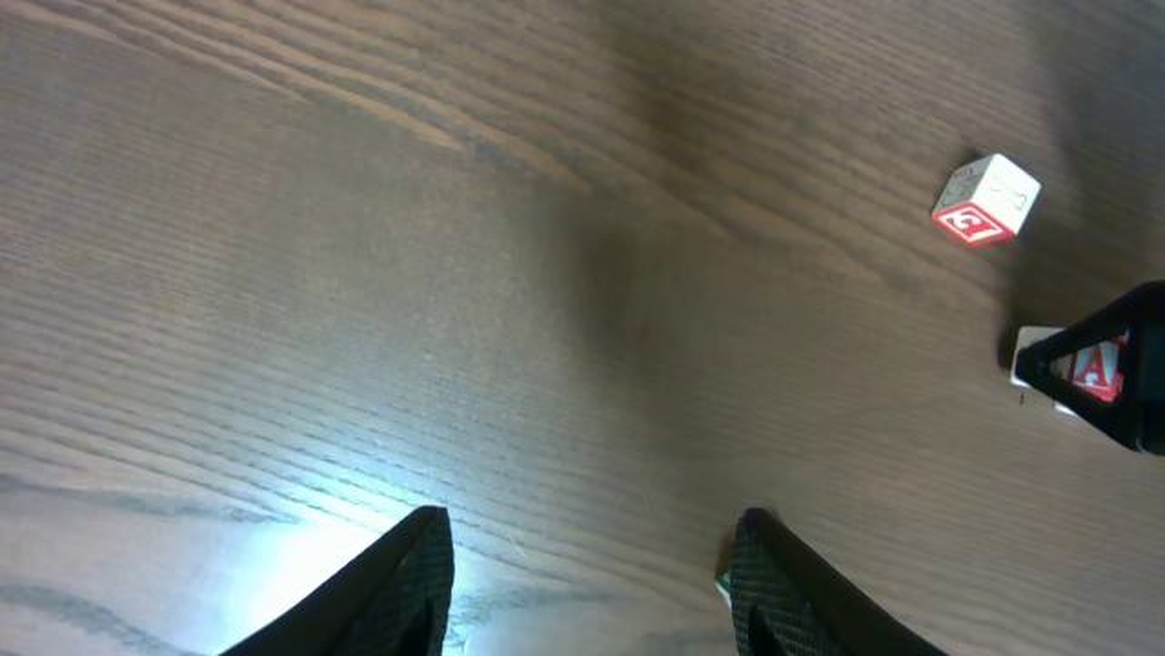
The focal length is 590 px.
The cube at pixel 989,194 lies at roughly 28.5 centimetres from the camera.
To fit around the cube at pixel 989,194, the fingers should spread 3.9 centimetres.
